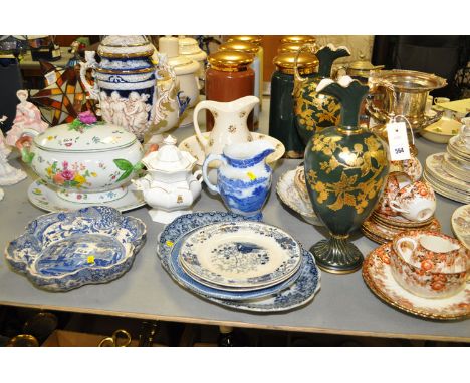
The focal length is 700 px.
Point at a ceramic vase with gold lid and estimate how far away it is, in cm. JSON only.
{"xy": [344, 176], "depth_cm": 138.0}
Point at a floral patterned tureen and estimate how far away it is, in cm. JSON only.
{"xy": [84, 158], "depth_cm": 161.8}
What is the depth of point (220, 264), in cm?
142.8
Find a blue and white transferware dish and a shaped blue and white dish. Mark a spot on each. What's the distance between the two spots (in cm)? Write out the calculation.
Blue and white transferware dish: pixel (259, 304), depth ≈ 136.5 cm
Shaped blue and white dish: pixel (76, 248), depth ≈ 153.4 cm
Difference in the image plane ≈ 40.7 cm
Depth difference = 153.4 - 136.5 = 16.9 cm
Total distance = √(difference in the image plane² + depth difference²) = √(40.7² + 16.9²) = 44.1 cm
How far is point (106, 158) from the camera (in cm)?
163.2
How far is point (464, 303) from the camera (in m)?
1.36
